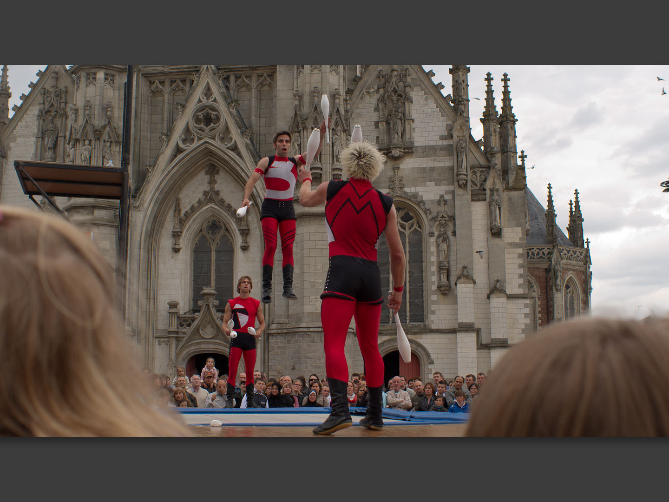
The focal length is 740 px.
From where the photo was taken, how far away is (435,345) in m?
19.2

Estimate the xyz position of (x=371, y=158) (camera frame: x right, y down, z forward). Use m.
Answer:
(0.28, -0.69, 5.57)

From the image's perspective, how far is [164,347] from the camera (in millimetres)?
19739

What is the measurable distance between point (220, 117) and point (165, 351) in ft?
21.1

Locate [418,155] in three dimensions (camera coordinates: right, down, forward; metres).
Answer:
(2.28, -2.59, 20.10)

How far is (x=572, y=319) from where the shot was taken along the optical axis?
5.52ft

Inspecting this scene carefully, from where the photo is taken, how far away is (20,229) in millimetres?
1619

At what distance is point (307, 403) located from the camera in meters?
12.3

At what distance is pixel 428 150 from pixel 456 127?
0.96 metres

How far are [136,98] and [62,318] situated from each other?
19642mm

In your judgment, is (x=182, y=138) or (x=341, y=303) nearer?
(x=341, y=303)

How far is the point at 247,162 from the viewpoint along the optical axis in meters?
19.7

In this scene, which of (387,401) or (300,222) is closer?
(387,401)

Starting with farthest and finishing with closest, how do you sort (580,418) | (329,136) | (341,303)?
(329,136) > (341,303) > (580,418)

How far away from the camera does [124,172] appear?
850 centimetres

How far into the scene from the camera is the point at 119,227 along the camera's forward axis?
8.36 metres

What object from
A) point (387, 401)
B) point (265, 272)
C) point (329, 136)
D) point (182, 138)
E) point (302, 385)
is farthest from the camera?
point (182, 138)

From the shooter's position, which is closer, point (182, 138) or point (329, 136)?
point (329, 136)

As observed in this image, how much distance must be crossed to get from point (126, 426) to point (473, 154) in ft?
64.1

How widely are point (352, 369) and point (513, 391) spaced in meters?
16.0

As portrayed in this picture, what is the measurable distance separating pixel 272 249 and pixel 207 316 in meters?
12.2

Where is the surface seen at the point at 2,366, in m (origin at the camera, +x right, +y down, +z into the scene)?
(-0.73, 0.25, 1.62)

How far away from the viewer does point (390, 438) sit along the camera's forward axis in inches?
195
